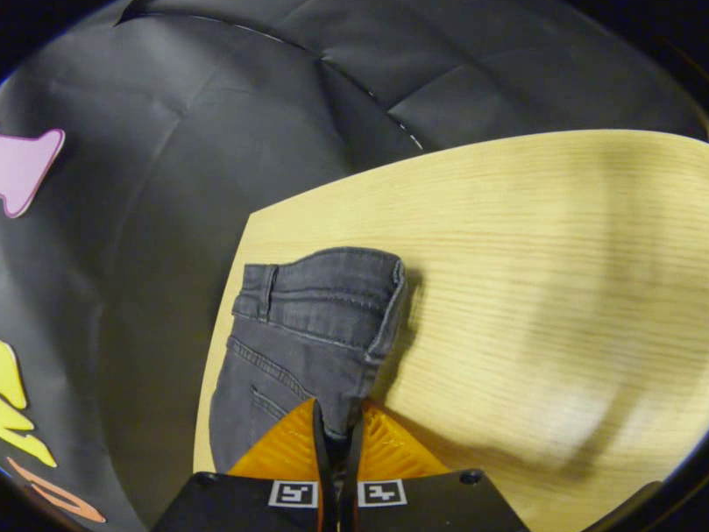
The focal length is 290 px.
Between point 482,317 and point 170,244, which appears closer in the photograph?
point 482,317

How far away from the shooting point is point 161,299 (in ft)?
1.197

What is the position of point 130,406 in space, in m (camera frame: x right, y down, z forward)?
(-0.386, 0.267, 0.309)

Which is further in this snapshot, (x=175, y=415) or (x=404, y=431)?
(x=175, y=415)

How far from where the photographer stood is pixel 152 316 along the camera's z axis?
0.356 m

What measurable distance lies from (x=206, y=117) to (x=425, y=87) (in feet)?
1.544

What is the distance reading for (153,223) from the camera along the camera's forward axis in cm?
34.8

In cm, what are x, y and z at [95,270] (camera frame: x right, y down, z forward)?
(-38.4, -0.4, 28.7)

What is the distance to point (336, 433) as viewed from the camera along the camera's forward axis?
103mm

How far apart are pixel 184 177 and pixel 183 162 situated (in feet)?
0.096

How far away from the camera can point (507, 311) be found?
0.103 metres

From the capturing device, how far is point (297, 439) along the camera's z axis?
9.0 centimetres

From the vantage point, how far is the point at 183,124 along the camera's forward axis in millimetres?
343

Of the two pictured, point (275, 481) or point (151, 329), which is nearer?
point (275, 481)

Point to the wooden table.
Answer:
(560, 272)

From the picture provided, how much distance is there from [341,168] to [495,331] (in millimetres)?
474

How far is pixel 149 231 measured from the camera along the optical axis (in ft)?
1.134

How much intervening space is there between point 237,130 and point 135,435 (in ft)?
2.127
